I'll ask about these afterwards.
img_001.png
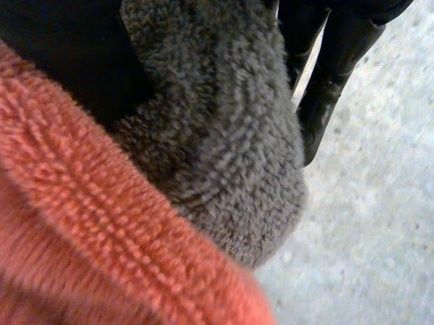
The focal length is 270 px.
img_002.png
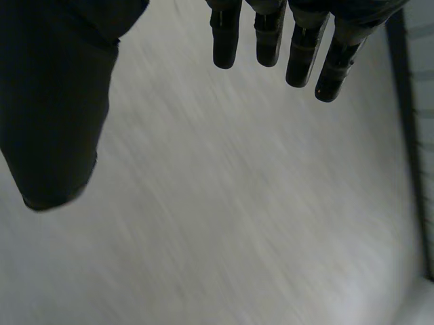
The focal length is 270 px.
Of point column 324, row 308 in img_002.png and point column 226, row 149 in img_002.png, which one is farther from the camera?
point column 324, row 308 in img_002.png
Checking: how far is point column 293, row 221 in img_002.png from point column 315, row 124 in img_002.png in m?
0.366
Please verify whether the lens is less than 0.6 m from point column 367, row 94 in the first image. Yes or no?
yes
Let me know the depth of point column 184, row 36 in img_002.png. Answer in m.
0.647
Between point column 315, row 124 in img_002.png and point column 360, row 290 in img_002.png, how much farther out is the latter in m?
0.465
